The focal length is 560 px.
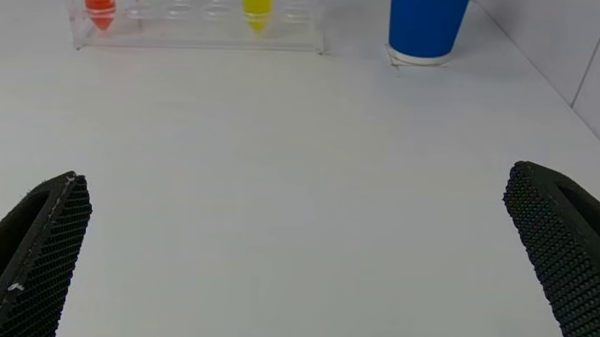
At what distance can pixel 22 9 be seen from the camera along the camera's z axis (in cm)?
59.5

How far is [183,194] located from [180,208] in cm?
1.4

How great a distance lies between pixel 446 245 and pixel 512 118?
0.575 ft

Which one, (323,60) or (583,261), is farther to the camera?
(323,60)

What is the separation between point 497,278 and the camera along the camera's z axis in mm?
303

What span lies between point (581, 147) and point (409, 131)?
12.5 centimetres

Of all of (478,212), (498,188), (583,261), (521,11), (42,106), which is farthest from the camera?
(521,11)

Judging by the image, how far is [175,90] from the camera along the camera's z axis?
45.8cm

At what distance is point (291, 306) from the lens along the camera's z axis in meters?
0.277

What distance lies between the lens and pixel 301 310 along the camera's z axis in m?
0.274

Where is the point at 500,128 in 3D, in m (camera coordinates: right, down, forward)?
(0.152, -0.030, 0.439)

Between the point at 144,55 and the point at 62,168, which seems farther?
the point at 144,55

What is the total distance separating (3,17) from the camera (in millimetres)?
574

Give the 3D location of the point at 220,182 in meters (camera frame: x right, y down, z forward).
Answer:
(-0.052, 0.010, 0.357)

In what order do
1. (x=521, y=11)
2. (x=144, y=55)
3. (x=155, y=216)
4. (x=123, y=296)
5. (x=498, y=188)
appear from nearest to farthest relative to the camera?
(x=123, y=296) → (x=155, y=216) → (x=498, y=188) → (x=144, y=55) → (x=521, y=11)

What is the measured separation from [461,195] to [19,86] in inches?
14.16

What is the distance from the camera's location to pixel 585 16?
46.2cm

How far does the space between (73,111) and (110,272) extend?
18.3 cm

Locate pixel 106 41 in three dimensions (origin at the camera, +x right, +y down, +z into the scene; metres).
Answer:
(-0.185, -0.121, 0.524)

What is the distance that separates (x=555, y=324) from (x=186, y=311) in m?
0.183

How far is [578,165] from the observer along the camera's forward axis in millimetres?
404

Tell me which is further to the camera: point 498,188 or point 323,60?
point 323,60

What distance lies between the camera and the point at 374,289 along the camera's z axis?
0.290m
